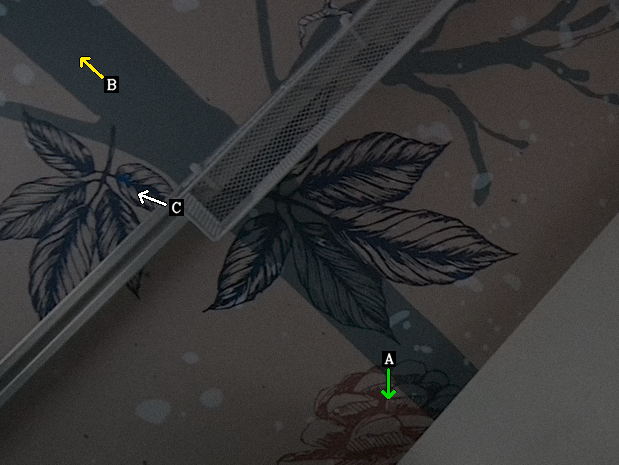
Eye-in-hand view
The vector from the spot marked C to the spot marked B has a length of 0.13 meters.
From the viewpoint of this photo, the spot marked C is 0.70 meters away.
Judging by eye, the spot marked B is 0.68 meters from the camera.
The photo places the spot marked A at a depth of 0.74 meters.
